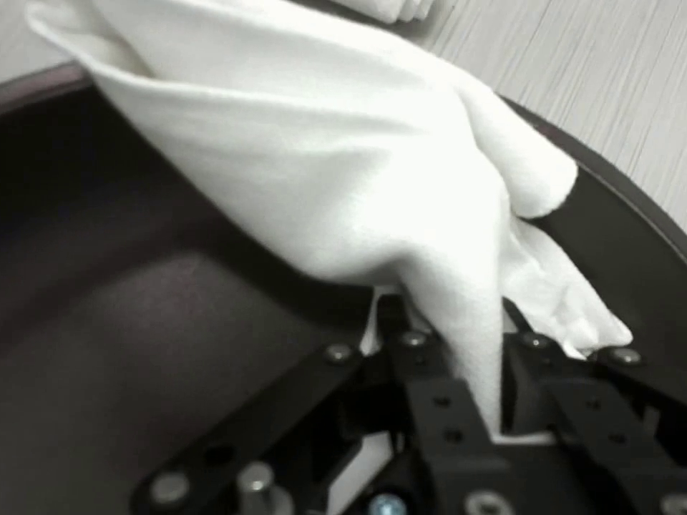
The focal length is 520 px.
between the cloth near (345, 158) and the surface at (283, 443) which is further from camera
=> cloth near (345, 158)
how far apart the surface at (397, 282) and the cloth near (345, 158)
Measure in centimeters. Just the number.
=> 3.7
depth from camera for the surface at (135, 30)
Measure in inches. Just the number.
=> 5.0
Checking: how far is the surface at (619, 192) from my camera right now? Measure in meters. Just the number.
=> 0.161
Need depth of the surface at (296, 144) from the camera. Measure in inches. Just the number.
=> 5.2
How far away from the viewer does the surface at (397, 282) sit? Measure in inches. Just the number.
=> 5.7
